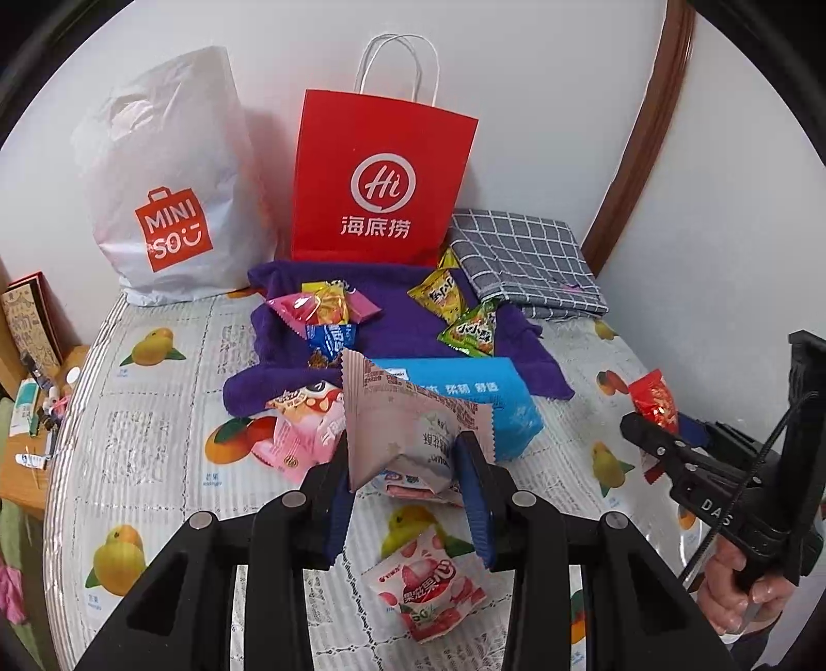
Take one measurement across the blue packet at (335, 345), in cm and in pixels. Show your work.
Physical size: about 4.5 cm
Edge pixels: (308, 346), (353, 345)
Apparent size = sqrt((353 - 308)^2 + (346 - 345)^2) = 45 px
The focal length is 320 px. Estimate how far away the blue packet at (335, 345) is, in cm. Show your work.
Depth = focal length * physical size / apparent size = 320 * 4.5 / 45 = 32.0 cm
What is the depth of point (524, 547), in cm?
6.2
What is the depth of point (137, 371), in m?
0.251
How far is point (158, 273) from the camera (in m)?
0.292
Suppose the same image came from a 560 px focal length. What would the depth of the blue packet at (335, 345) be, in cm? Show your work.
Depth = focal length * physical size / apparent size = 560 * 4.5 / 45 = 56.0 cm
